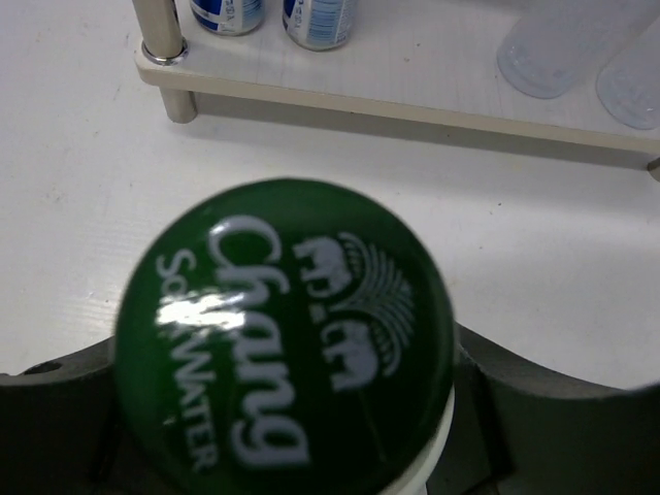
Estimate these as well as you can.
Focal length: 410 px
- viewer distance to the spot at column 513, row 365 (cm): 8
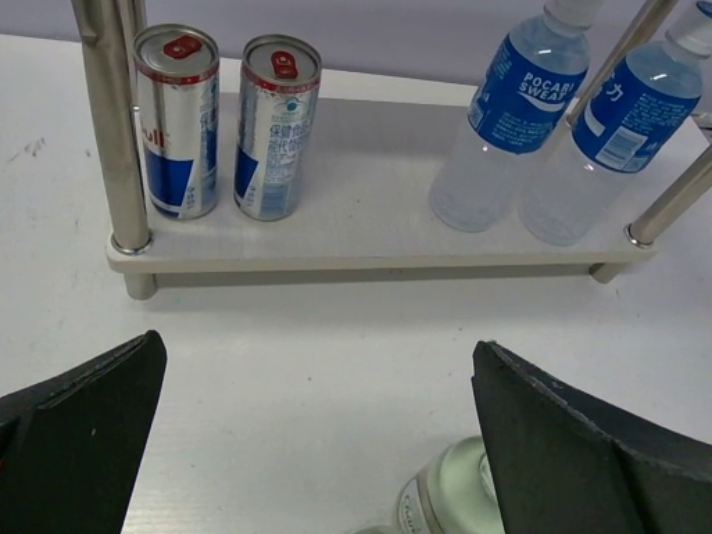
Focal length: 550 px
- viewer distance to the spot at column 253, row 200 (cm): 42
